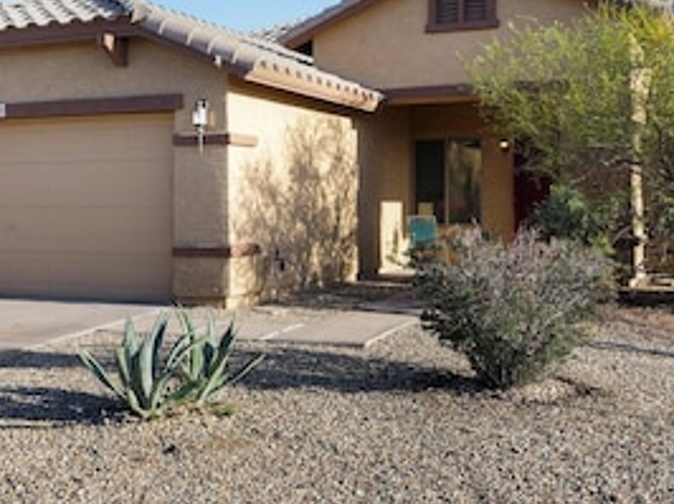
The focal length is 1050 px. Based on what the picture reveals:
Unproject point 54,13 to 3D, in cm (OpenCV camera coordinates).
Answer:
(-399, -336, 1442)

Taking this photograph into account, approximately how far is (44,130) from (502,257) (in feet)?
27.9

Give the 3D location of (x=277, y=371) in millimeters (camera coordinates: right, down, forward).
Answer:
(-530, 1041, 9276)

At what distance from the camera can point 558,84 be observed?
46.3ft

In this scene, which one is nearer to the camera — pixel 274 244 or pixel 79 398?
pixel 79 398

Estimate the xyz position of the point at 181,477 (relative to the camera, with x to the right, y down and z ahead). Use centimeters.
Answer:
(-91, 131, 617)

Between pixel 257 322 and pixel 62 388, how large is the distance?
12.6 ft

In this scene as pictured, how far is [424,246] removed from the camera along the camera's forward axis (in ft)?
32.4

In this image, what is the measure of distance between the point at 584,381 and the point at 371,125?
10102 mm

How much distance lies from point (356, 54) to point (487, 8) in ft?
7.96

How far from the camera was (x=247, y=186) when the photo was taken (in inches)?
539

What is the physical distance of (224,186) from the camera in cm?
1318

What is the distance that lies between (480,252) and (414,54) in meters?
10.1

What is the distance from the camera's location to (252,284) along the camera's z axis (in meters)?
13.8

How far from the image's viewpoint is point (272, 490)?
5908mm

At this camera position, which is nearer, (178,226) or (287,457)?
(287,457)

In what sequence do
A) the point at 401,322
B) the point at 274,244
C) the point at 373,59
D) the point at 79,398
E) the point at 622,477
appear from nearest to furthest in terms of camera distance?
1. the point at 622,477
2. the point at 79,398
3. the point at 401,322
4. the point at 274,244
5. the point at 373,59

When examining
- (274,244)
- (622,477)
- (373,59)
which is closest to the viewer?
(622,477)

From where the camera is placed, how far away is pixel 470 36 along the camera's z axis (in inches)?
685

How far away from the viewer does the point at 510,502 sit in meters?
5.69

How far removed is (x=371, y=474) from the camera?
6204mm

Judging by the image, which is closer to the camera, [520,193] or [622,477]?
[622,477]

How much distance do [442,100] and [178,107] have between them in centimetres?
563
